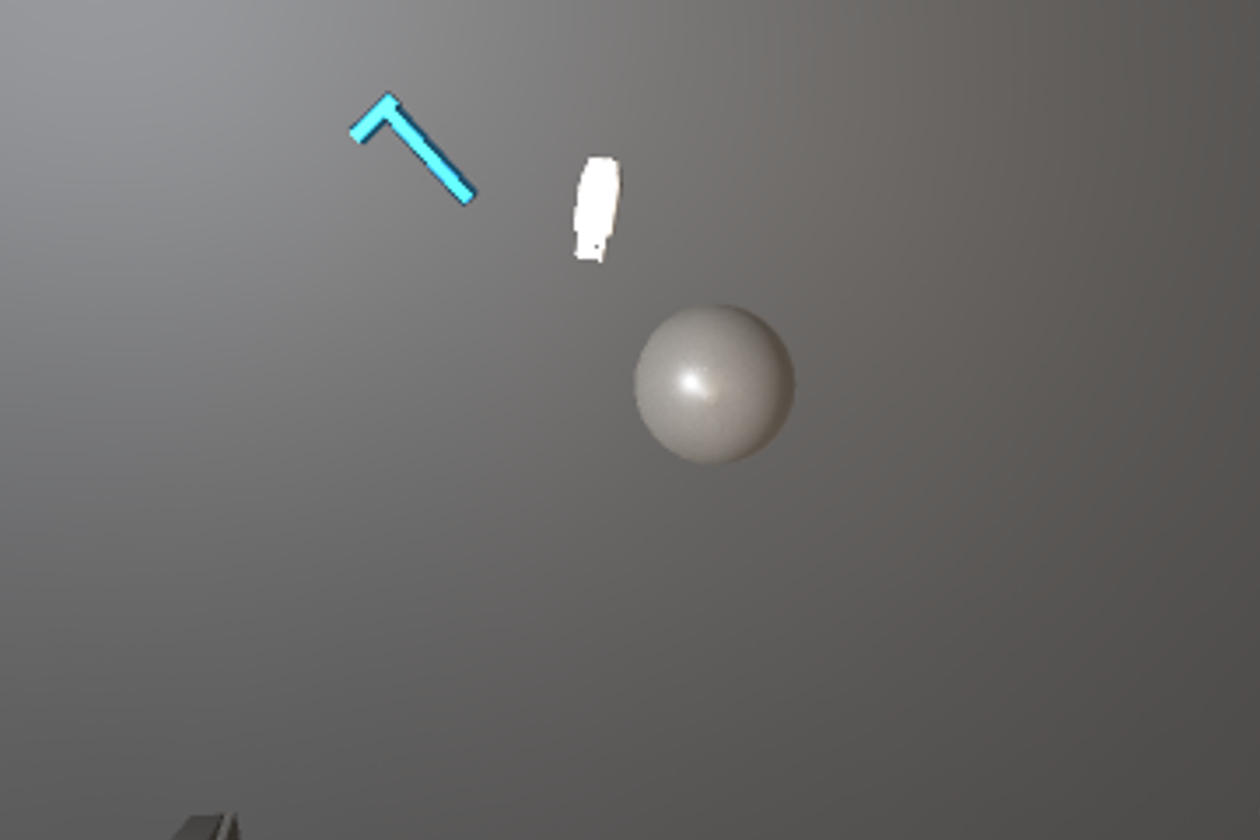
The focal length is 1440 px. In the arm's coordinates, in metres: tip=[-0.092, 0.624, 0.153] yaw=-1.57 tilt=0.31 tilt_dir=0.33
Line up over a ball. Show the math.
Ball: at (715, 383)
Going straight down, the gripper lands at: (773, 384)
Offset right in the picture ≈ -0.013 m
Offset up in the picture ≈ 0.002 m
Picture right, in the arm's axes = (cos(yaw), sin(yaw)) = (cos(-1.57), sin(-1.57)) = (0.001, -1.000)
Picture up, in the arm's axes = (-sin(yaw), cos(yaw)) = (1.000, 0.001)
Move = offset right × picture right + offset up × picture up = -0.013 × (0.001, -1.000) + 0.002 × (1.000, 0.001) = (0.002, 0.013) m
Goal = tip + move = (-0.092, 0.624) + (0.002, 0.013) = (-0.090, 0.637) m
Length of the move = √(0.002² + 0.013²) = 0.013 m
Lined up before moving (within 0.02 m)? 0.013 < 0.02, so yes
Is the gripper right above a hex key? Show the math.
Hex key: at (414, 141)
Going straight down, the gripper lands at: (773, 384)
Offset right in the picture ≈ -0.091 m
Offset up in the picture ≈ 0.059 m
Picture right, in the arm's axes = (cos(yaw), sin(yaw)) = (cos(-1.57), sin(-1.57)) = (0.001, -1.000)
Picture up, in the arm's axes = (-sin(yaw), cos(yaw)) = (1.000, 0.001)
Move = offset right × picture right + offset up × picture up = -0.091 × (0.001, -1.000) + 0.059 × (1.000, 0.001) = (0.059, 0.091) m
Goal = tip + move = (-0.092, 0.624) + (0.059, 0.091) = (-0.033, 0.715) m
Length of the move = √(0.059² + 0.091²) = 0.108 m
Lined up (within 0.02 m)? 0.108 ≥ 0.02, so no
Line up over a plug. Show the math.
Plug: at (596, 208)
Going straight down, the gripper lands at: (773, 384)
Offset right in the picture ≈ -0.044 m
Offset up in the picture ≈ 0.041 m
Picture right, in the arm's axes = (cos(yaw), sin(yaw)) = (cos(-1.57), sin(-1.57)) = (0.001, -1.000)
Picture up, in the arm's axes = (-sin(yaw), cos(yaw)) = (1.000, 0.001)
Move = offset right × picture right + offset up × picture up = -0.044 × (0.001, -1.000) + 0.041 × (1.000, 0.001) = (0.041, 0.044) m
Goal = tip + move = (-0.092, 0.624) + (0.041, 0.044) = (-0.051, 0.668) m
Length of the move = √(0.041² + 0.044²) = 0.060 m
Lined up before moving (within 0.02 m)? 0.060 ≥ 0.02, so no
